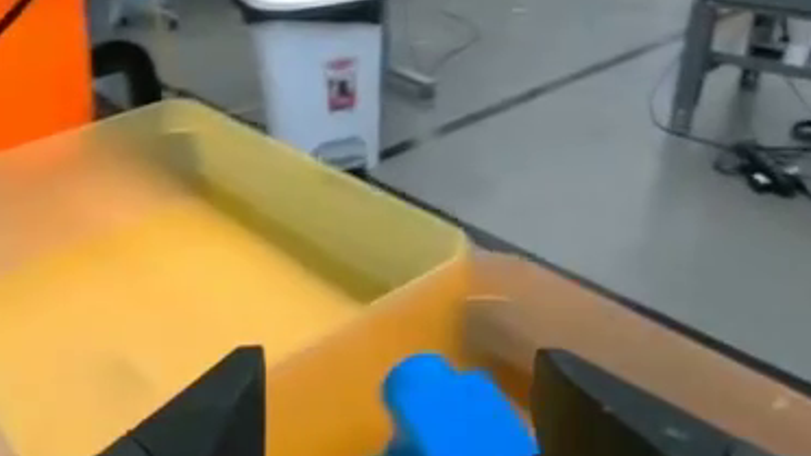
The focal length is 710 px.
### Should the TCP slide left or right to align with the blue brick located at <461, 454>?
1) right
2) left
1

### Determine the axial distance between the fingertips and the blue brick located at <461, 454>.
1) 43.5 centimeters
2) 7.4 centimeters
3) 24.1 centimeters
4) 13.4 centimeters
2

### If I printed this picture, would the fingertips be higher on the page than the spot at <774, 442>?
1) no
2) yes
2

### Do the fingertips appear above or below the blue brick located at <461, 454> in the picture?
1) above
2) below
1

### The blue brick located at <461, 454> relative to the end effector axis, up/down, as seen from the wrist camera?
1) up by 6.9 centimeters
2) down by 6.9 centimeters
2

